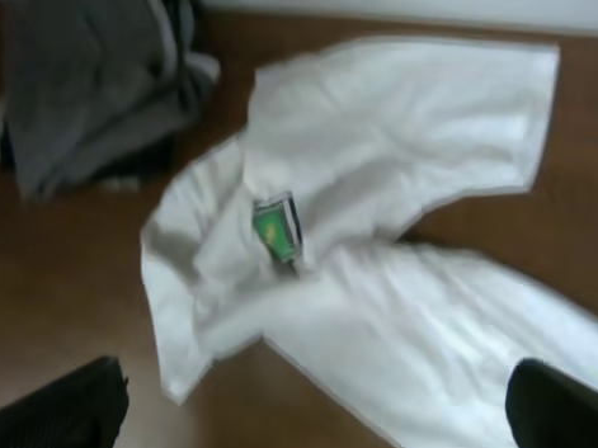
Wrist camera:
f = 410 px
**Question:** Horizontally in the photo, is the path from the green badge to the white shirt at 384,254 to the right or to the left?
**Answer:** right

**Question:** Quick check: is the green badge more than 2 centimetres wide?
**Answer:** yes

